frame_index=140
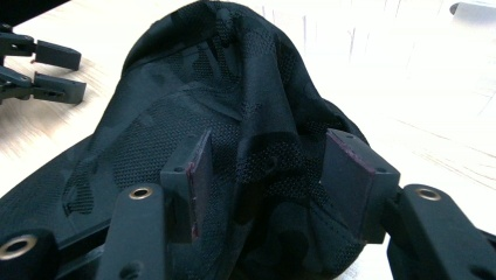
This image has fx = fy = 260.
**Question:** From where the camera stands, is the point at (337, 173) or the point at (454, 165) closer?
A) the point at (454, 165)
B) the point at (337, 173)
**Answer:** B)

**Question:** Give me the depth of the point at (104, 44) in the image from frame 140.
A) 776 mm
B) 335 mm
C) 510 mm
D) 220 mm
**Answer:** B)

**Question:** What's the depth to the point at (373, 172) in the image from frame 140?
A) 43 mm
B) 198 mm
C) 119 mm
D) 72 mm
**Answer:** D)

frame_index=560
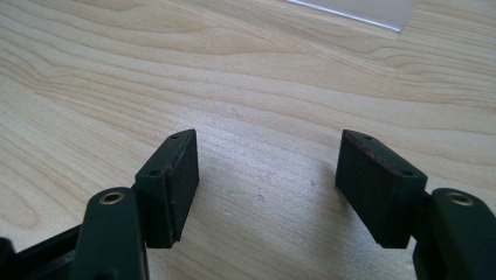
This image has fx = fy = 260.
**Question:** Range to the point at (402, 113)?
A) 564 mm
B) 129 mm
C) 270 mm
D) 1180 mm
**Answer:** B)

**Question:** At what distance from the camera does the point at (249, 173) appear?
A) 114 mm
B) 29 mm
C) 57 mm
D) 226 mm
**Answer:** A)

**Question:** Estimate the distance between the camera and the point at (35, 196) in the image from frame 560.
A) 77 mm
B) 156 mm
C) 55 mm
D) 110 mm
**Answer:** D)

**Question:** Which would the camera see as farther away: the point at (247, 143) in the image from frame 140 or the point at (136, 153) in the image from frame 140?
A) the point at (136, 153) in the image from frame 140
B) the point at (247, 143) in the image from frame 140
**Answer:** A)

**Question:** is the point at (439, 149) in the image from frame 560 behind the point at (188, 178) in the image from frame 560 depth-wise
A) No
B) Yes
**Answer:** B)

